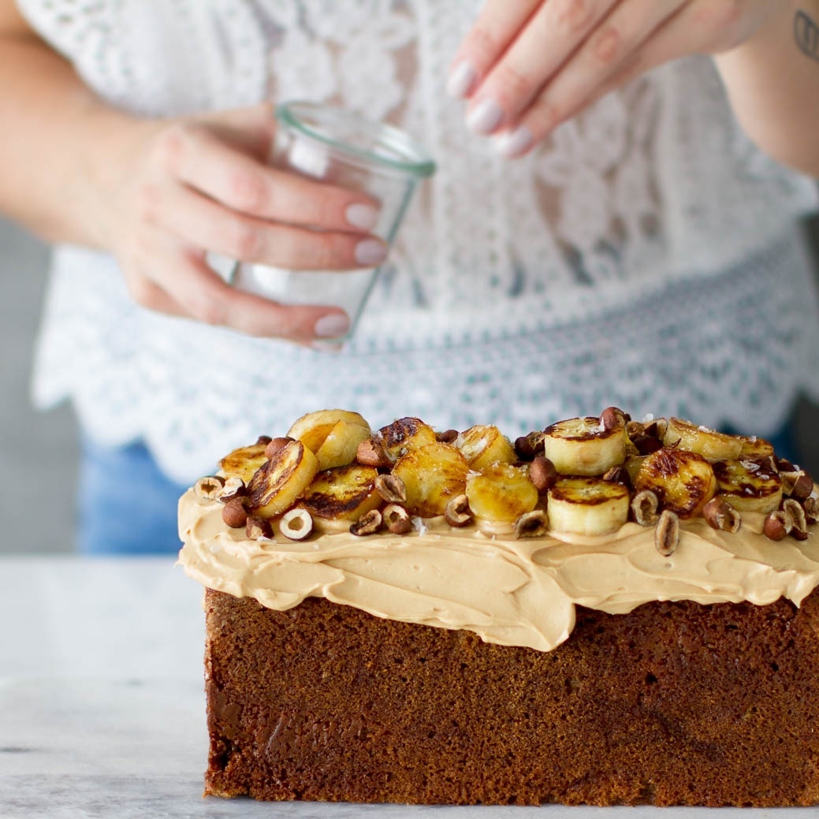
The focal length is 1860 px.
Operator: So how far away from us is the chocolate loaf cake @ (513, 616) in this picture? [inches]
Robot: 24 in.
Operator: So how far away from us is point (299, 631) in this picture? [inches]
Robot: 25 in.
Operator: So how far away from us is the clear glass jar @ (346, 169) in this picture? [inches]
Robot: 28 in.
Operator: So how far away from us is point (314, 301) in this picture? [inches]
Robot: 29 in.
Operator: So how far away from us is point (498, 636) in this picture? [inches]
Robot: 24 in.
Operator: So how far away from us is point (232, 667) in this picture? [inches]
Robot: 25 in.
